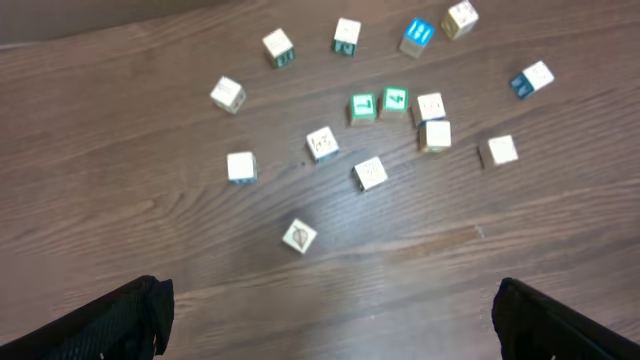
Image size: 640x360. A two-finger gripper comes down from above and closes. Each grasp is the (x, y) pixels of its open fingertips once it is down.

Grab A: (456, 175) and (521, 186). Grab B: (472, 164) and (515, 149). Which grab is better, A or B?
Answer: B

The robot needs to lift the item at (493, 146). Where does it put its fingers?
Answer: [[460, 147], [524, 161]]

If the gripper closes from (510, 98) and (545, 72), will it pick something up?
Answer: Yes

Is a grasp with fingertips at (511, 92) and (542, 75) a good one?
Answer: Yes

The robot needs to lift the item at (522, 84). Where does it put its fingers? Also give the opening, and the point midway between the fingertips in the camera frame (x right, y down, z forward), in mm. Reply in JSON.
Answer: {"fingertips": [[510, 61], [540, 109]], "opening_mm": 76, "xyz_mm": [276, -129, 434]}

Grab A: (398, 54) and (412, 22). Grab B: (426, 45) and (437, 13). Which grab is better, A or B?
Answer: A

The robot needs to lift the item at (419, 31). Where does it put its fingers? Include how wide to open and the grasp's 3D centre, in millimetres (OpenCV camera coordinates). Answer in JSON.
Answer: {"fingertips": [[397, 33], [431, 51]], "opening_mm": 53, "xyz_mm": [128, -190, 444]}

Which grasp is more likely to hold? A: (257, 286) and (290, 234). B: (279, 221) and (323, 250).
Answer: B

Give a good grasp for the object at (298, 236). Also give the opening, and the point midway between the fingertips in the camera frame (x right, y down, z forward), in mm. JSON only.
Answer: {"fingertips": [[283, 224], [318, 247]], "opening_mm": 51, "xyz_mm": [-24, 68, 398]}

